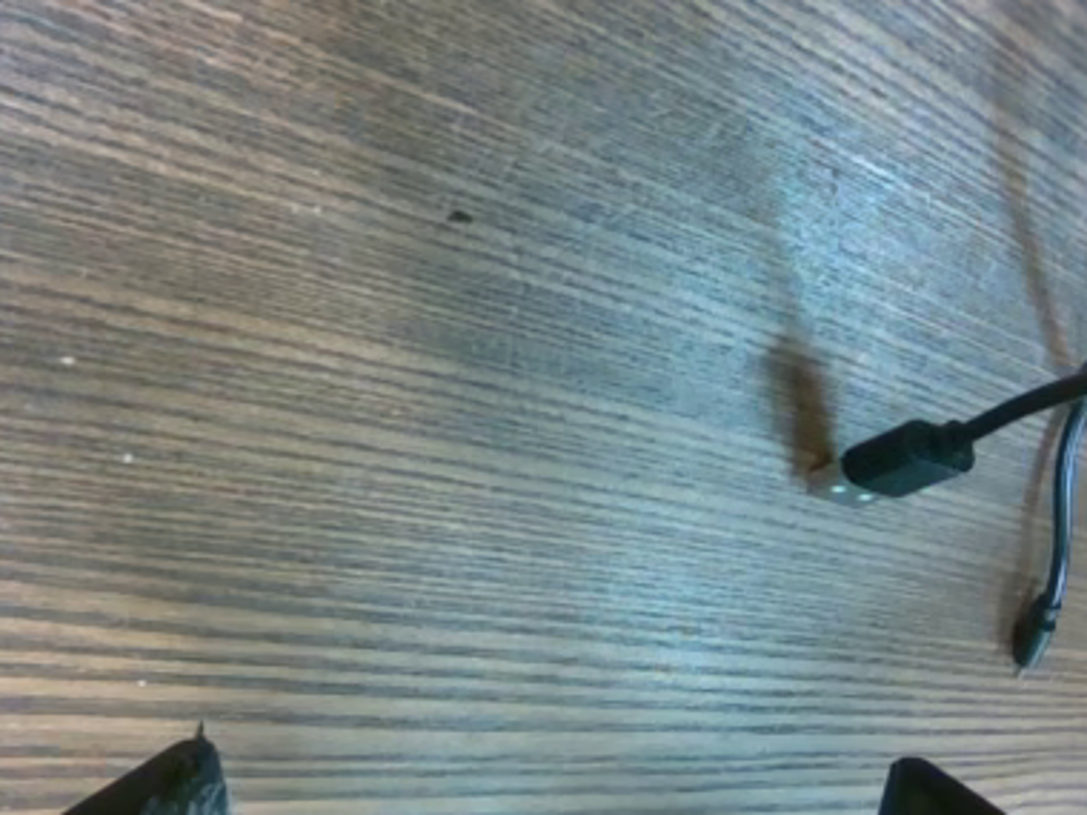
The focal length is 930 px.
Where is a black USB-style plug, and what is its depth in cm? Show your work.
Position in the image: (916, 456)
Edges: (818, 493), (962, 437)
Span in the image = sqrt((962 - 818)**2 + (493 - 437)**2) = 155 px
Physical span ~ 2.8 cm
Depth = focal length * physical span / span in the image = 930 * 2.8 / 155 = 16.8 cm
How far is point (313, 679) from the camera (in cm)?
15.2
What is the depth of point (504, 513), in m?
0.150
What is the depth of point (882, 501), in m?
0.187
